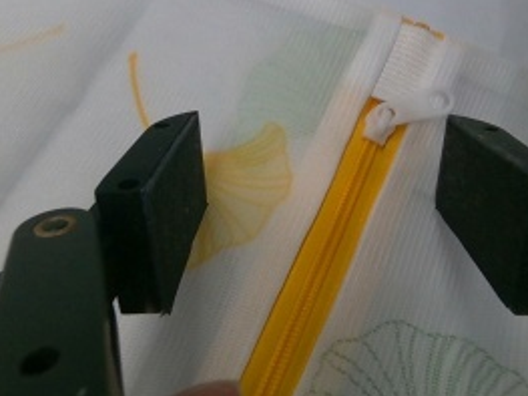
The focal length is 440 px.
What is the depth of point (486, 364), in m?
0.097
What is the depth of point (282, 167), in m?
0.110
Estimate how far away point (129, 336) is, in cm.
9.5
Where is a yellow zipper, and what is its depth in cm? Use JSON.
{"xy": [300, 312], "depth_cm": 9.7}
